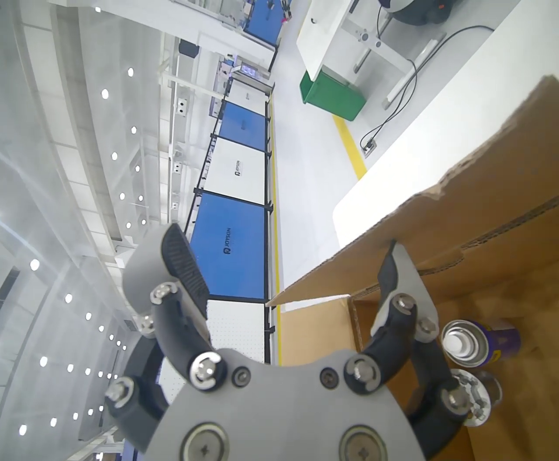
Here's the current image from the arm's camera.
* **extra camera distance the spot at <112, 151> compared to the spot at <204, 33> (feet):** 6.6
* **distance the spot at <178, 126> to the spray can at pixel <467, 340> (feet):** 30.2
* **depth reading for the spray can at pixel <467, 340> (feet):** 0.6
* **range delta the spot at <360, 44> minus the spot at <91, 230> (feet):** -20.7
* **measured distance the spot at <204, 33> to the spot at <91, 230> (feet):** 27.2
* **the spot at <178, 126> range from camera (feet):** 24.4
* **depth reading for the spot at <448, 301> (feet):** 1.0
